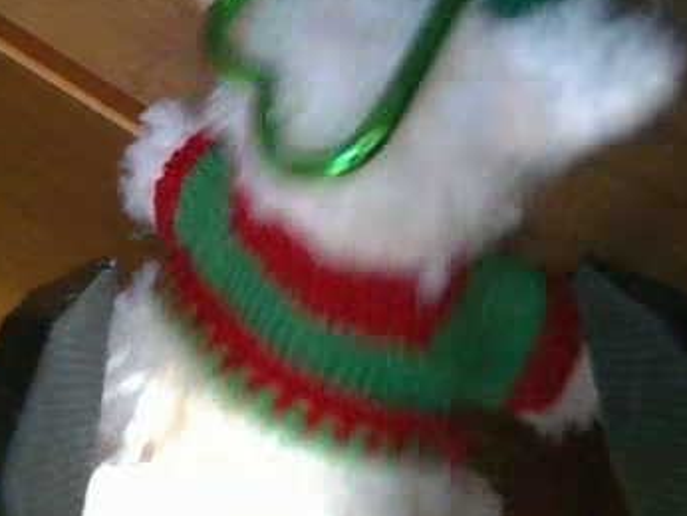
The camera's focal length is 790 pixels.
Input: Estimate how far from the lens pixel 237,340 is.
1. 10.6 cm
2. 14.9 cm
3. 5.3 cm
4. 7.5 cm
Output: 2
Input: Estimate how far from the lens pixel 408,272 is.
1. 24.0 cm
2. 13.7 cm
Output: 2
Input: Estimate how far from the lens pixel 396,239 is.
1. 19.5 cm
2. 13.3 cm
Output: 2
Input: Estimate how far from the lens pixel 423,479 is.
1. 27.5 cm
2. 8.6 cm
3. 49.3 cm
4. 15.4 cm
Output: 4
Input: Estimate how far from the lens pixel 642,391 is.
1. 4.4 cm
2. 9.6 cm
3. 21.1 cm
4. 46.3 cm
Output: 2
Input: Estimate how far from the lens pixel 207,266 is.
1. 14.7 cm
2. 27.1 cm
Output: 1
